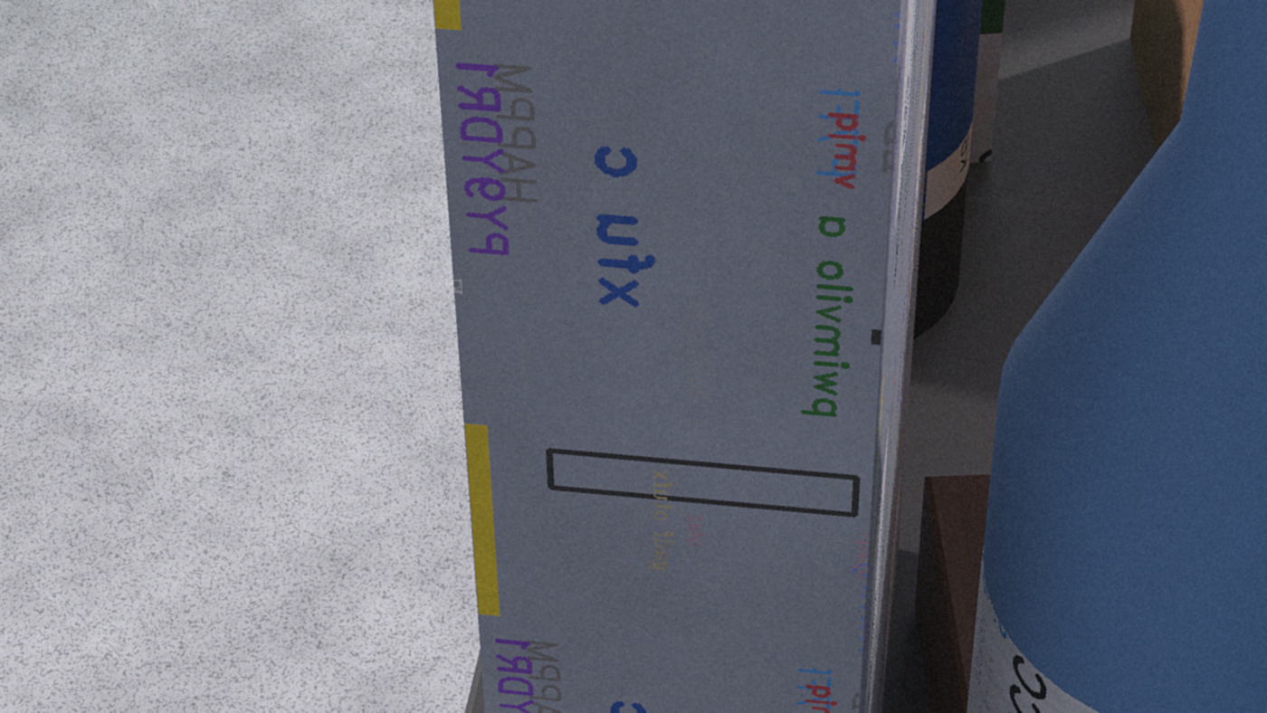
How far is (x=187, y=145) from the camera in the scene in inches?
79.57

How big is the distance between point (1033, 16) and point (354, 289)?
3.598ft

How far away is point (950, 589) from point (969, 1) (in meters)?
0.16

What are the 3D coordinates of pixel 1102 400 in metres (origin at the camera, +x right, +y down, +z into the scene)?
(0.069, 0.006, 0.401)

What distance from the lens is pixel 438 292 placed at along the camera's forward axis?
6.186 feet

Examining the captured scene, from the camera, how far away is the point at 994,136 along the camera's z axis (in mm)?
794

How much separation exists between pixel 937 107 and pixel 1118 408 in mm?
288

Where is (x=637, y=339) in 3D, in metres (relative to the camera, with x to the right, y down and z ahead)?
(0.001, -0.002, 0.375)

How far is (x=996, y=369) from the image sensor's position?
28.17 inches

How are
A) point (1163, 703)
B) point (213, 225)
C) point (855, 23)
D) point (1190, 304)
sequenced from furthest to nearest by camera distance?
1. point (213, 225)
2. point (1163, 703)
3. point (1190, 304)
4. point (855, 23)

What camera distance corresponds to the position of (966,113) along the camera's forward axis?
69.4 cm

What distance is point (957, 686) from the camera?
1.892 feet

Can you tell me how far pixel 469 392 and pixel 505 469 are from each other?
0.049 ft

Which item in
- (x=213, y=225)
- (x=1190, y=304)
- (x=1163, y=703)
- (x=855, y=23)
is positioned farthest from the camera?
(x=213, y=225)

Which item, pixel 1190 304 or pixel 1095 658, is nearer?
pixel 1190 304

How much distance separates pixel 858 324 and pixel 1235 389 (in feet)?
0.20

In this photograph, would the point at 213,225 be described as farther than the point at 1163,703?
Yes

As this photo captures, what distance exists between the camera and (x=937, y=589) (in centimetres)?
60.5

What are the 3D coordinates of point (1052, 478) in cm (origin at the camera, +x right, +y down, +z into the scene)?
(6.3, 1.8, 40.9)

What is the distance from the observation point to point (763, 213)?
35.8cm

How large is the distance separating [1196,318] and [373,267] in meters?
1.54

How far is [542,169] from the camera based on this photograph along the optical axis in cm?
35.9
